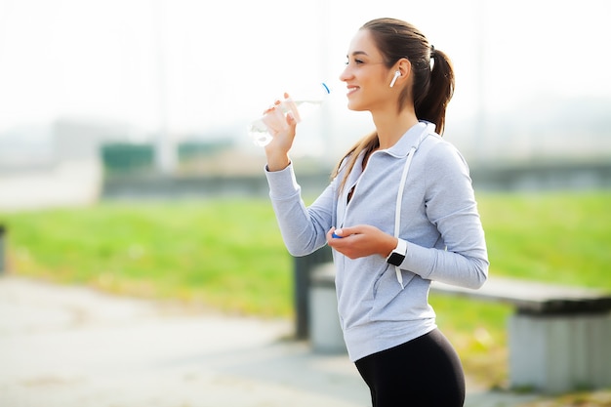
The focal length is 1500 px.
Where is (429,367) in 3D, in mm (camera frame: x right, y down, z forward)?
(310, 409, 3741)

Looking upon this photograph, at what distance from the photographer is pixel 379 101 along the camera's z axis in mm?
3918

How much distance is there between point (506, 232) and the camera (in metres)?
22.4

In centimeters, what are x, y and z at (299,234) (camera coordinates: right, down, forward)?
(-2, 9, 413)

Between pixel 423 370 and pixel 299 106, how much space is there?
0.84m

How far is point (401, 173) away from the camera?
3764 mm

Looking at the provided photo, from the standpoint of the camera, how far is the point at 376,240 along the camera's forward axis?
3.59 m

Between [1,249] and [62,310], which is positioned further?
[1,249]

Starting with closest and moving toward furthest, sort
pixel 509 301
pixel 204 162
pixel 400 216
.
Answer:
1. pixel 400 216
2. pixel 509 301
3. pixel 204 162

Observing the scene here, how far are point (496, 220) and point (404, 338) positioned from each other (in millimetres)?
20961

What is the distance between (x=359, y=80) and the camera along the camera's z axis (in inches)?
153

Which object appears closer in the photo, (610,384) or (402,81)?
(402,81)

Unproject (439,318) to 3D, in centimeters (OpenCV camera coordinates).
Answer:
(134, 115, 1499)

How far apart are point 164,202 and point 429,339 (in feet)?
108

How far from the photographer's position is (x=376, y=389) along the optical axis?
3823 mm

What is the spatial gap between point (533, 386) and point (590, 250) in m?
11.6

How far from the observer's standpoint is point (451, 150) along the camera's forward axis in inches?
149

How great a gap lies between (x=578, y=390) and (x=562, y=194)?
63.7 feet

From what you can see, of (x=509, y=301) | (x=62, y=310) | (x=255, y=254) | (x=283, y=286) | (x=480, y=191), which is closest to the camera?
(x=509, y=301)

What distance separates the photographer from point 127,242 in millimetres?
25374

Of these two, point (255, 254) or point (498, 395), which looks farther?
point (255, 254)

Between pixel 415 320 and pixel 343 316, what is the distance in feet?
0.88

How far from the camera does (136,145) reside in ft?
137
